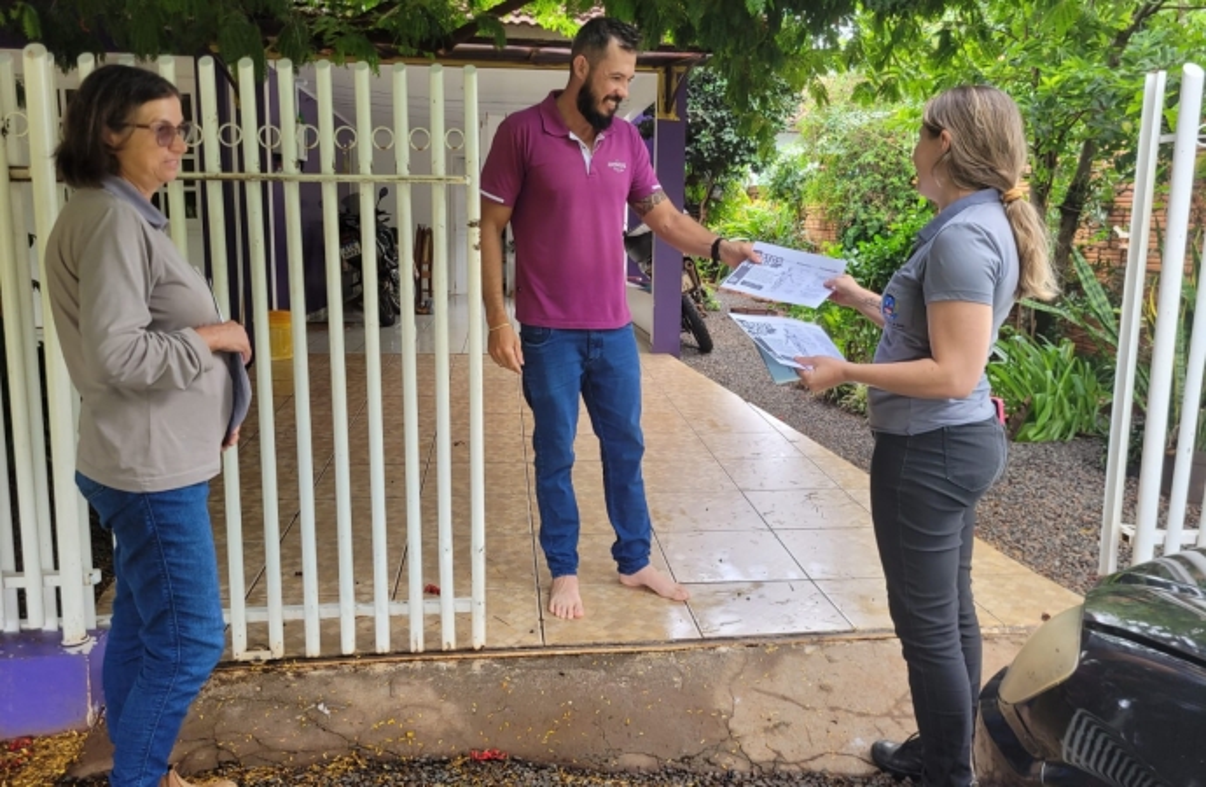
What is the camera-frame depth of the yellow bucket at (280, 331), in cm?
699.6
